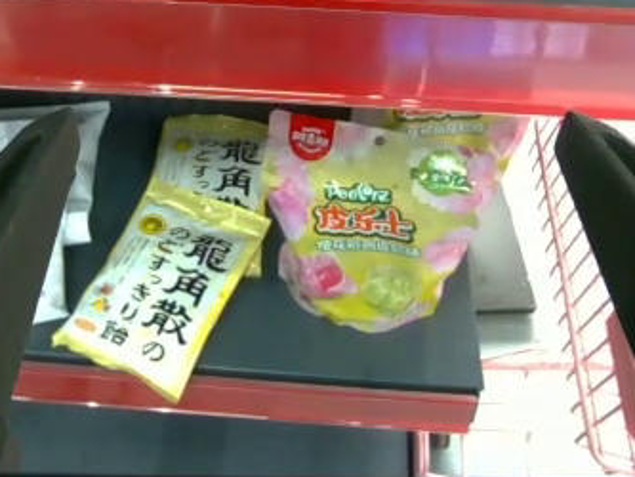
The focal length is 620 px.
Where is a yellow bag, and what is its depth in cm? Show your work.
Pixel: (147, 311)
Edge pixels: (117, 366), (204, 199)
Apparent span = √((204 − 117)² + (366 − 199)²) = 188 px
Real span ≈ 18.1 cm
Depth = focal length × real span ÷ apparent span = 620 × 18.1 ÷ 188 = 59.7 cm
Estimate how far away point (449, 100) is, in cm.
23.6
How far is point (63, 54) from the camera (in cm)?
24.2
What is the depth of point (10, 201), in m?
0.09
